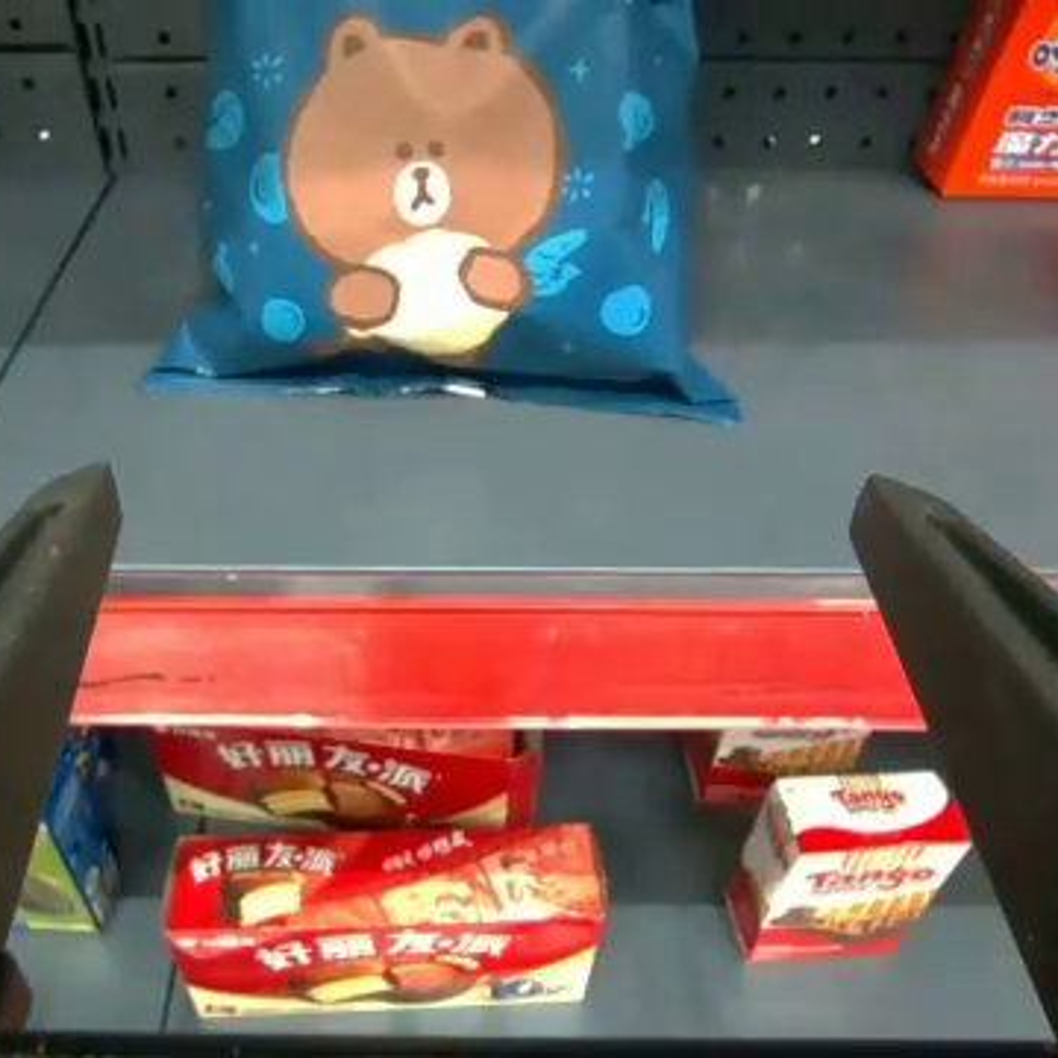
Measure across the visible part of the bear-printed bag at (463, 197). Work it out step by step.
Real span ≈ 14.6 cm
Edge pixels: (203, 182), (687, 210)
Apparent span = √((687 - 203)² + (210 - 182)²) = 485 px
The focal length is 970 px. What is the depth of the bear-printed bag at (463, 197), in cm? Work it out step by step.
Depth = focal length × real span / apparent span = 970 × 14.6 / 485 = 29.2 cm
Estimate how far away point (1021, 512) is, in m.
0.284
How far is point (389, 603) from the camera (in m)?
0.265
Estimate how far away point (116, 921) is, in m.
0.573
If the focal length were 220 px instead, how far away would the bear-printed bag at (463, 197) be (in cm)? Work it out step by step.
Depth = focal length × real span / apparent span = 220 × 14.6 / 485 = 6.6 cm
